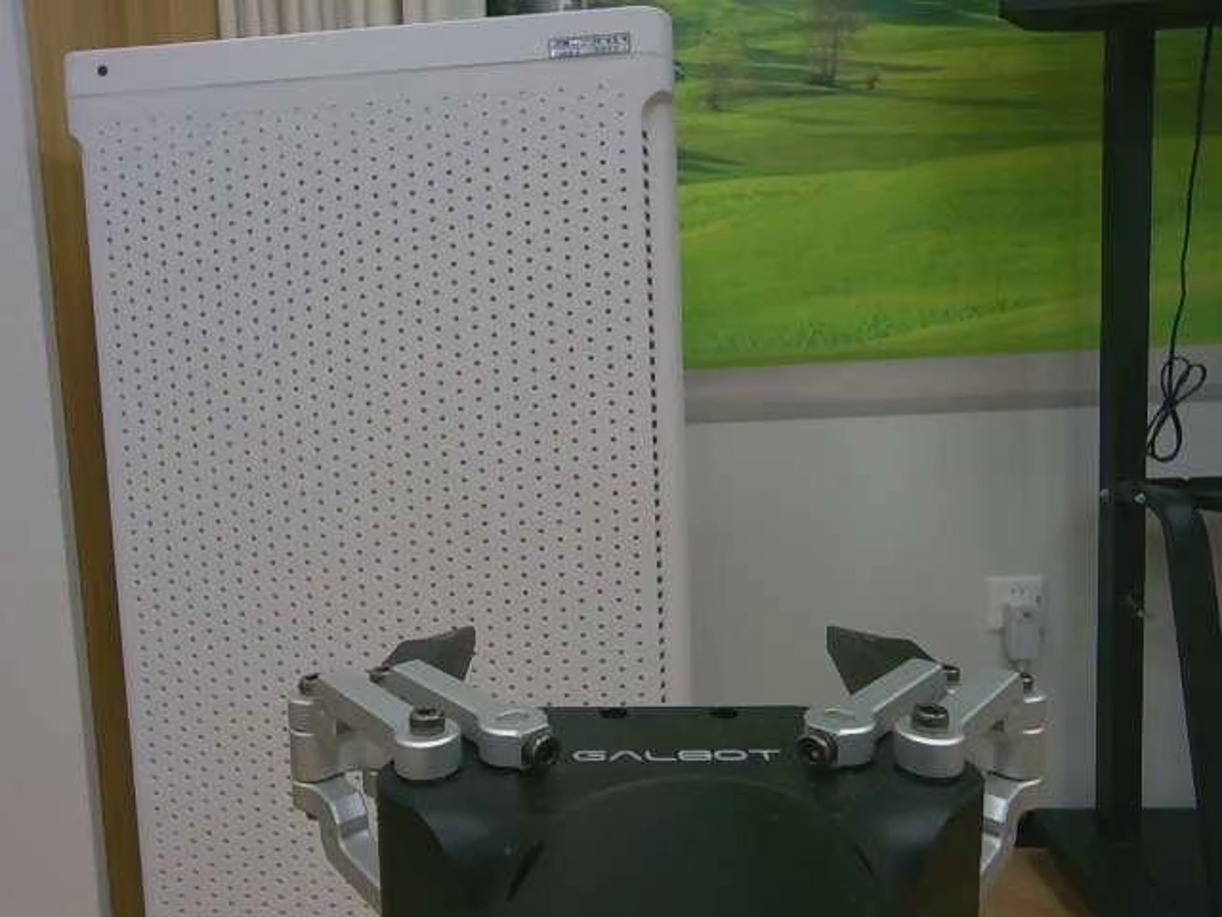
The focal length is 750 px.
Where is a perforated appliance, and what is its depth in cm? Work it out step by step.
Location: (384, 383)
Endpoints: (111, 492), (684, 445)
Size in the image = sqrt((684 - 111)^2 + (492 - 445)^2) = 575 px
Physical size ≈ 55.3 cm
Depth = focal length * physical size / size in the image = 750 * 55.3 / 575 = 72.1 cm
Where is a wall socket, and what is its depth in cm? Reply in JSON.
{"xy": [1016, 616], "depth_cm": 114.7}
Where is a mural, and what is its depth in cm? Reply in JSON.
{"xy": [879, 172], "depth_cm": 113.7}
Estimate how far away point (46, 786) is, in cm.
79.1
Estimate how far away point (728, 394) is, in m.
1.19
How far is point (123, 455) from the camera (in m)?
0.72
